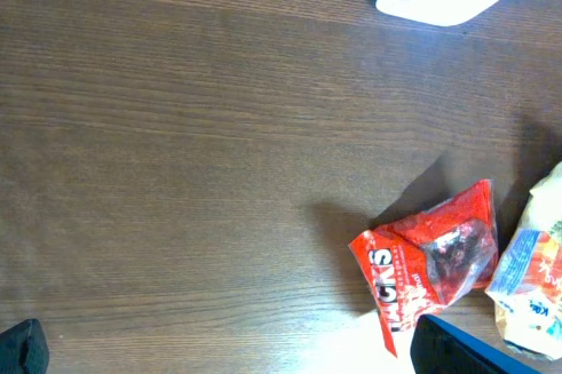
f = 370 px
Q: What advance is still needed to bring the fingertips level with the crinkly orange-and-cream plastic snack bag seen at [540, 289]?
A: Around 7.3 in to go.
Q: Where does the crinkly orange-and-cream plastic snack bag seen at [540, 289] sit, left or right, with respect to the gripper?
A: I'd say right.
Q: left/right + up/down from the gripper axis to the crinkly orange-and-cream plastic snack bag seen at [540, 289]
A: Move 10.6 in right and 5.3 in down.
